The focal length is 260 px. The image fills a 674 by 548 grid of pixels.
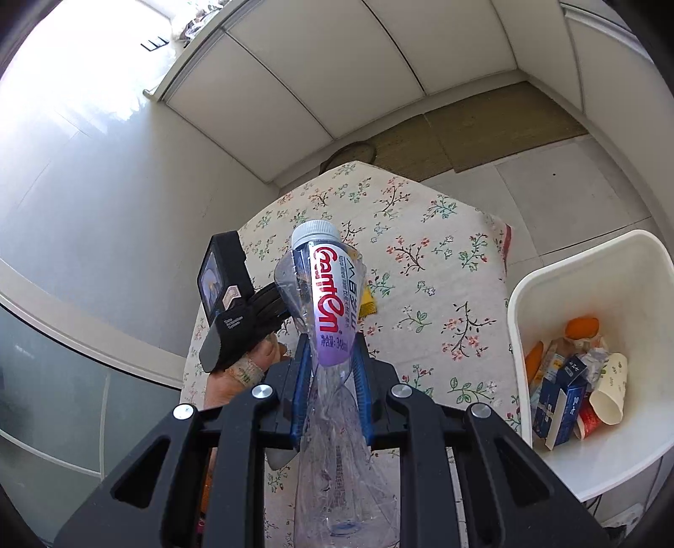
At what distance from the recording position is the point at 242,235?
56.5cm

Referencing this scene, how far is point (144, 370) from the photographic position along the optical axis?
0.450 meters

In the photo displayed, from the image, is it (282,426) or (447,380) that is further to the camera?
(447,380)

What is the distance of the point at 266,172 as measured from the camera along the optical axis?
1091mm

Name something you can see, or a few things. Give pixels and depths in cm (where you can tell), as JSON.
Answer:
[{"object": "white trash bin", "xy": [590, 274]}, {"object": "crushed plastic bottle", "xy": [327, 295], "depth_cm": 11.2}]

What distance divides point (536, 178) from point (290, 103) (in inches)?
32.79

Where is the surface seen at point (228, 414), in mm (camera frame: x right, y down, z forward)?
(-29, 38, 63)

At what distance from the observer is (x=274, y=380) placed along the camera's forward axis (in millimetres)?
87

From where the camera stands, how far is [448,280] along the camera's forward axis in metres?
0.250

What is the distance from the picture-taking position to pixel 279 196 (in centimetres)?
120.3

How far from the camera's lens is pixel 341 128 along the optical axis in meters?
0.885

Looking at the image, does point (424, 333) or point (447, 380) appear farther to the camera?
point (424, 333)

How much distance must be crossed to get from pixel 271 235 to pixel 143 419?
20.62 inches

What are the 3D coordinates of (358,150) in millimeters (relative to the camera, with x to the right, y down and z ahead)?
(106, -513, 945)

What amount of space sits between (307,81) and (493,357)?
0.940m

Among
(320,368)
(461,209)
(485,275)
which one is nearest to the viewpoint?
(320,368)

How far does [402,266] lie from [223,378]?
0.223 metres

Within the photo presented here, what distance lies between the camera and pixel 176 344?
646mm
